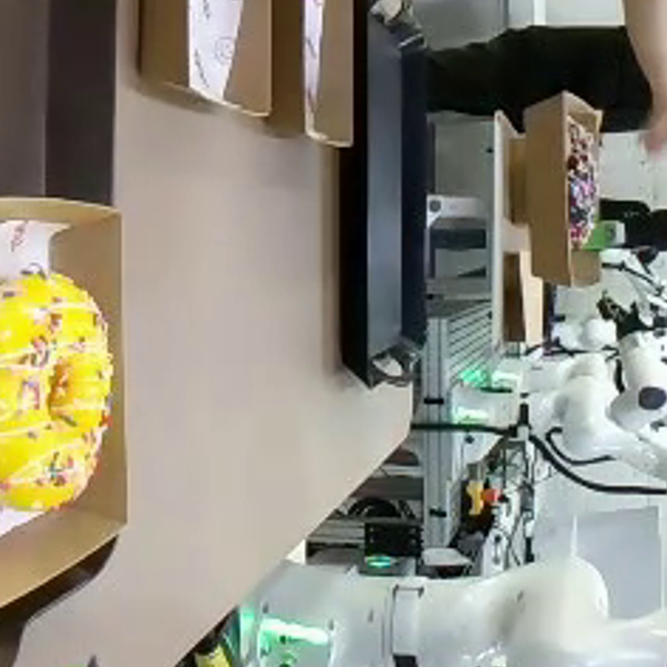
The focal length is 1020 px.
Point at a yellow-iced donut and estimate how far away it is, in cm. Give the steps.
Pixel: (29, 360)
Edges: (32, 275), (32, 510)
Apparent span = 510 - 275 = 235 px
Physical span ≈ 9.0 cm
Depth = focal length * physical span / apparent span = 1020 * 9.0 / 235 = 39.1 cm
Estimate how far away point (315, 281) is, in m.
0.886
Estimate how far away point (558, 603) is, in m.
1.081
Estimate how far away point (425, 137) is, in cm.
118.4
